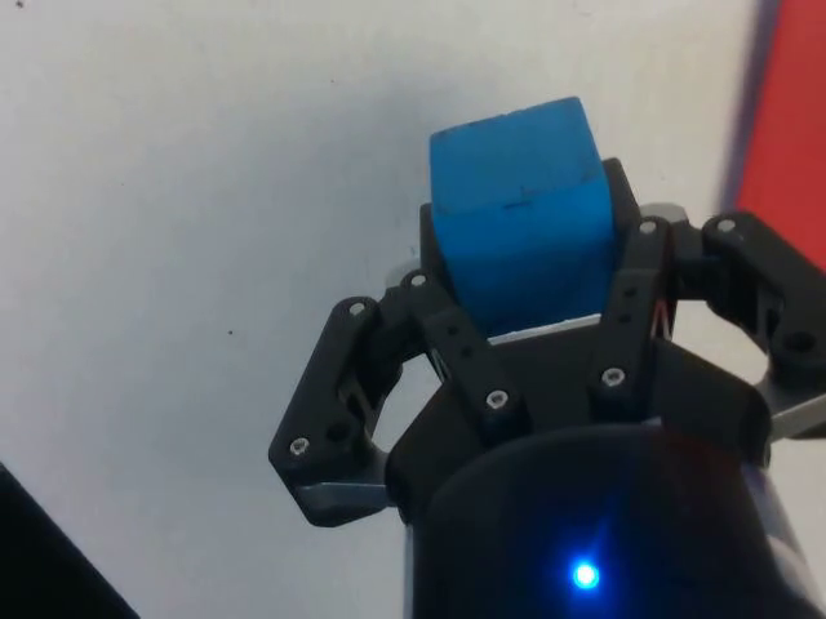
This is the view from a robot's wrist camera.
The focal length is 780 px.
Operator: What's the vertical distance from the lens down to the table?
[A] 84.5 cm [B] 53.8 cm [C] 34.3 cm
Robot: [C] 34.3 cm
